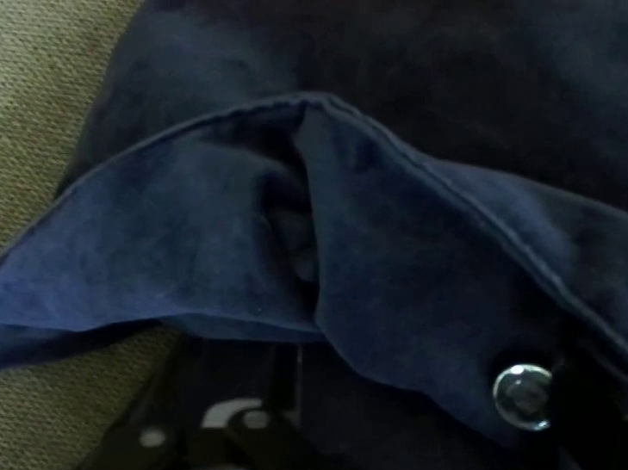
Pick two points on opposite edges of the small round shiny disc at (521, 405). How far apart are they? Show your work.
True span ≈ 1.9 cm
Opposite edges: (520, 428), (523, 364)
Span in pixels = √((523 - 520)² + (428 - 364)²) = 64 px
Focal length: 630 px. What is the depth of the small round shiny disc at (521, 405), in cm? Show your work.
Depth = focal length × true span / span in pixels = 630 × 1.9 / 64 = 18.7 cm
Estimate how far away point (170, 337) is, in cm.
28.9
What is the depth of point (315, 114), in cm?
19.4
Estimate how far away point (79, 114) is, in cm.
28.8
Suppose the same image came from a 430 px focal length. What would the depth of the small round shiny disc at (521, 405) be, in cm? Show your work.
Depth = focal length × true span / span in pixels = 430 × 1.9 / 64 = 12.8 cm
